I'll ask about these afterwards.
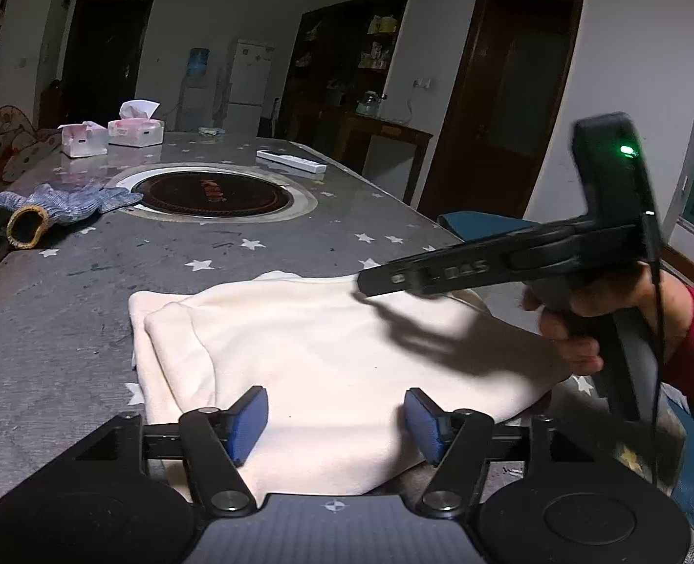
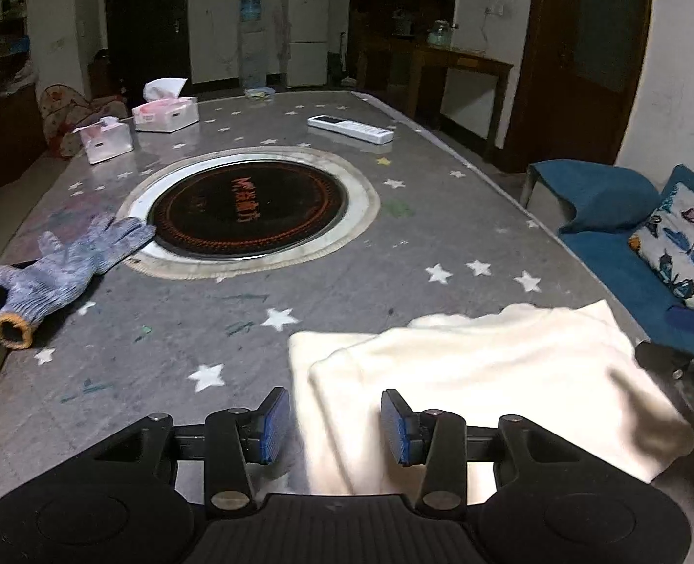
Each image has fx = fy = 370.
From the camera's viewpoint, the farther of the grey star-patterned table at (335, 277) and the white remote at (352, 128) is the white remote.
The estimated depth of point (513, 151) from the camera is 2.177 metres.
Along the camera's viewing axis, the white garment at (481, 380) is 0.198 metres out.
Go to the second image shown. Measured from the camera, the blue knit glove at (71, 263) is 0.274 metres away.
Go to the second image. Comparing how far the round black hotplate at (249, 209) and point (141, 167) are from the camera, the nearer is the round black hotplate at (249, 209).
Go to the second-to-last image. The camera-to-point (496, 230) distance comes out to 1.288 metres.
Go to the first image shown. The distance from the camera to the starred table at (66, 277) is 0.224 metres.
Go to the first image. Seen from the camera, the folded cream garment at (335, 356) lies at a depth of 0.186 metres.
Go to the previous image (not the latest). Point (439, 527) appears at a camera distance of 0.051 metres.
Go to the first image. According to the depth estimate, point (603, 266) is 0.162 metres from the camera.
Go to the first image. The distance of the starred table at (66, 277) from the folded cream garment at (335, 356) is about 0.222 metres.
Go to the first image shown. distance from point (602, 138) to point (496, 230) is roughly 1.236 metres
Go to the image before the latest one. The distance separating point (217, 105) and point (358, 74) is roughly 1.959 metres.
